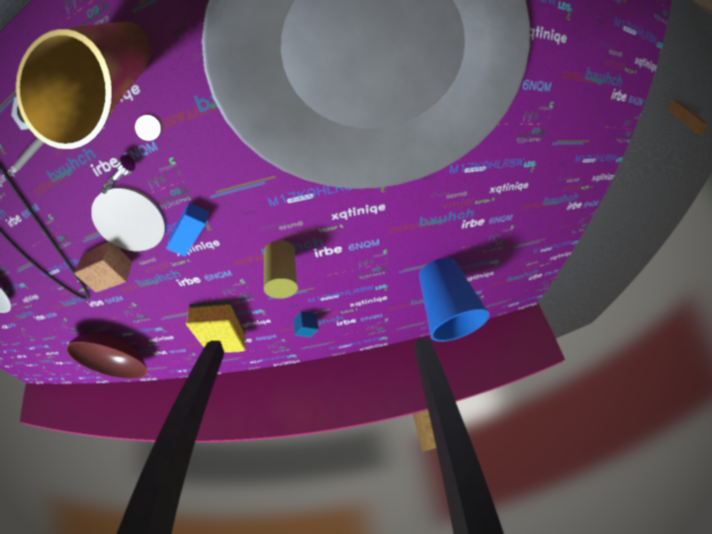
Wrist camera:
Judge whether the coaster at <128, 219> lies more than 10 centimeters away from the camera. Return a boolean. true
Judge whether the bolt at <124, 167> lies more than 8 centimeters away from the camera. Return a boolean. true
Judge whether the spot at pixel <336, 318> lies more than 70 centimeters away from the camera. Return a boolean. false
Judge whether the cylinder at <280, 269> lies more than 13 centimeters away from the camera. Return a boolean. true
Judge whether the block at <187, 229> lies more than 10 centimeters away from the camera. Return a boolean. true
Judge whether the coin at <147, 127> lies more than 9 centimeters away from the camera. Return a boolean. true
